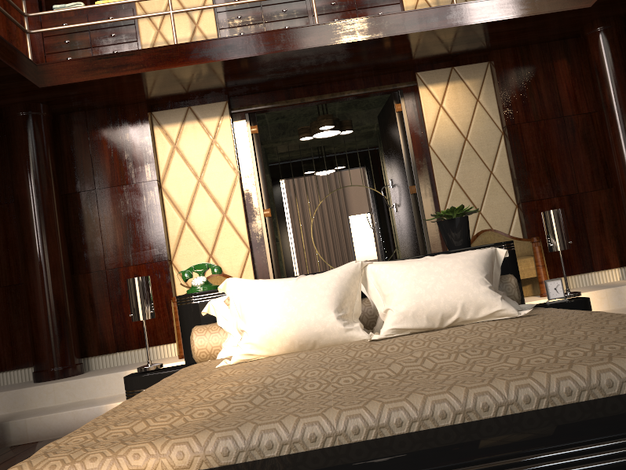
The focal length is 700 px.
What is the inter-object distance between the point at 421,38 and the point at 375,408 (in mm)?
4071

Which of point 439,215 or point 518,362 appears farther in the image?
point 439,215

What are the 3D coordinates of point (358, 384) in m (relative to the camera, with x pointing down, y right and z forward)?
(0.31, 0.09, 1.44)

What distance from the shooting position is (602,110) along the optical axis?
5038mm

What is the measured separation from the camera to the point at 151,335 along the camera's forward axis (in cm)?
521

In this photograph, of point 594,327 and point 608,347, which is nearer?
point 608,347

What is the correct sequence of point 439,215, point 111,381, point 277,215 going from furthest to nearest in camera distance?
point 277,215, point 111,381, point 439,215

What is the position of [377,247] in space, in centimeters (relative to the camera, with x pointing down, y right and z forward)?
(13, 67, 725)

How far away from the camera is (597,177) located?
5.27 meters

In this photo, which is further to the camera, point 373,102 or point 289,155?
point 289,155

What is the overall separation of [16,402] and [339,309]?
303 cm

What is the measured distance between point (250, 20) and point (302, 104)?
79 centimetres

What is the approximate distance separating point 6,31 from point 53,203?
1.59m

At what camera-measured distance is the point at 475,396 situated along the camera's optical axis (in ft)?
3.89

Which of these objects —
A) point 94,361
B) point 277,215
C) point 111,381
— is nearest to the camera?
point 111,381

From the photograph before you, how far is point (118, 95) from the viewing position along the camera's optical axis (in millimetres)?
5101

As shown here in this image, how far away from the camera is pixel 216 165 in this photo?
17.7 ft

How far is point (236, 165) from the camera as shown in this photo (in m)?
5.39

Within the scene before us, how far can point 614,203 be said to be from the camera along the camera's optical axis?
5243 millimetres

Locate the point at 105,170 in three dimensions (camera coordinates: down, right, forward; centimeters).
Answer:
(-49, -156, 531)

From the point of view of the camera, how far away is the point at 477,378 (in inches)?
50.0

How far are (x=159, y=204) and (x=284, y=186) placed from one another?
7.29 ft

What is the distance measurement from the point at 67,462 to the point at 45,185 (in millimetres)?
4092
